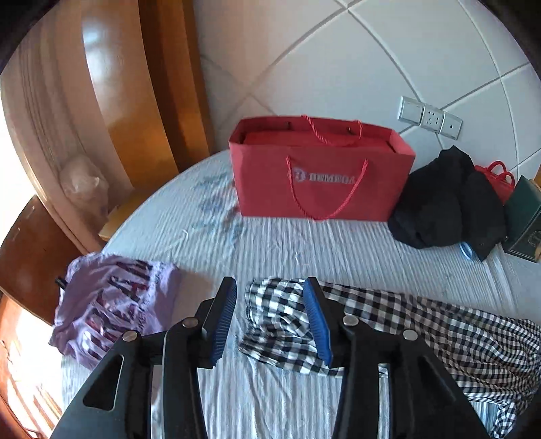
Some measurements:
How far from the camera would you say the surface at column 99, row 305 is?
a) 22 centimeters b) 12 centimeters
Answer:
a)
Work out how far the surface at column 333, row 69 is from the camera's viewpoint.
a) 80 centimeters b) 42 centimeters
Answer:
b)
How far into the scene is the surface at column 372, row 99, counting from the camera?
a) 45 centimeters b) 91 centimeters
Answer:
a)
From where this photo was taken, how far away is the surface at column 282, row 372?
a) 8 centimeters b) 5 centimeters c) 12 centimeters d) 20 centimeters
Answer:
d)
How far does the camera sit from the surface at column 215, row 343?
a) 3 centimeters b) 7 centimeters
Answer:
b)
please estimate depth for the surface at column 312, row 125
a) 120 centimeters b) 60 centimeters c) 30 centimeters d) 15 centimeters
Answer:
c)
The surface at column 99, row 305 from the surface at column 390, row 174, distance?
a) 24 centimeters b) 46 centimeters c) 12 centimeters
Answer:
b)
